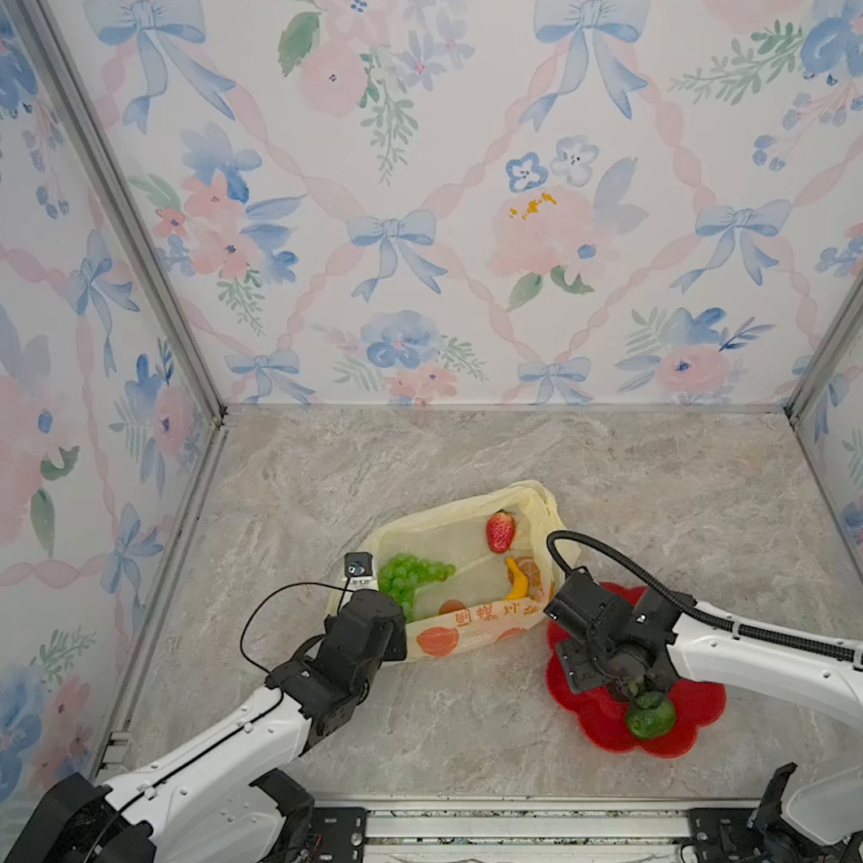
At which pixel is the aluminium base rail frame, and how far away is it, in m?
(409, 862), 0.743 m
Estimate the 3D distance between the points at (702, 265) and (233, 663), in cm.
98.6
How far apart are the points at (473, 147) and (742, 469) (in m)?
0.733
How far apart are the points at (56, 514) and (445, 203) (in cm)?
70.3
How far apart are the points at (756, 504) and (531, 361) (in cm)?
48.8
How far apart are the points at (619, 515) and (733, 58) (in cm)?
68.2
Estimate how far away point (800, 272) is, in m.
1.032
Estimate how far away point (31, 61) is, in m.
0.753
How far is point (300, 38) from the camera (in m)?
0.778
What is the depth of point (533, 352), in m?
1.166
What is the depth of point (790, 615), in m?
0.949
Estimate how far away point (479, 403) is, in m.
1.251
